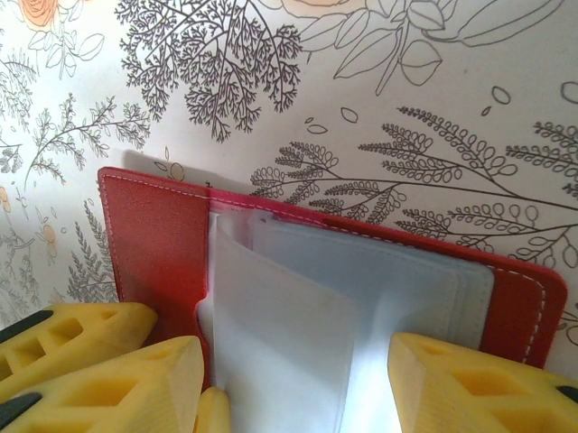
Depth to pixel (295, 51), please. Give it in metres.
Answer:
0.097 metres.
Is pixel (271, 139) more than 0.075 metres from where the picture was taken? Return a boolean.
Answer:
True
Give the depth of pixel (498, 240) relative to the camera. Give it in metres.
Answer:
0.080 metres.
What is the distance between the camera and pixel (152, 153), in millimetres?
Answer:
139 millimetres.
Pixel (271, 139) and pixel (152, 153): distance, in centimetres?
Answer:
5.8 centimetres.
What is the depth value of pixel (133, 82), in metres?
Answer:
0.136 metres.
